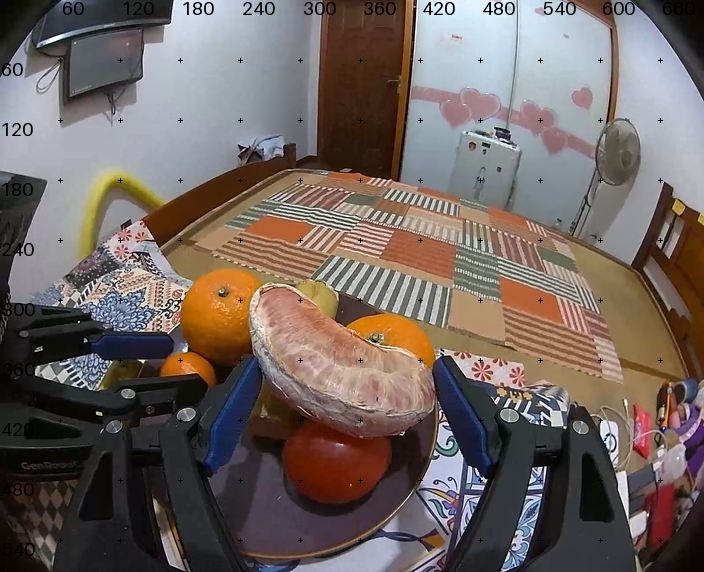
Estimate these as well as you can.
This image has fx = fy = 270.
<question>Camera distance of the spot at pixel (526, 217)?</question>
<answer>1.636m</answer>
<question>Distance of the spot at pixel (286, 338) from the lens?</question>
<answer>0.111m</answer>
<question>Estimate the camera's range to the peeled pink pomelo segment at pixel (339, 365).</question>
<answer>0.102m</answer>
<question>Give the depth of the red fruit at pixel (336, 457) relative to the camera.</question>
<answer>0.097m</answer>
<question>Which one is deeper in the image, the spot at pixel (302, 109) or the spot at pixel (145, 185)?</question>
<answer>the spot at pixel (302, 109)</answer>
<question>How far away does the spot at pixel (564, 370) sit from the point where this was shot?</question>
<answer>0.398m</answer>
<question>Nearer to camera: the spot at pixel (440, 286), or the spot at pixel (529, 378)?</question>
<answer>the spot at pixel (529, 378)</answer>
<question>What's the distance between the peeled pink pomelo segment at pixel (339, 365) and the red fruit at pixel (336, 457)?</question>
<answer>0.040m</answer>
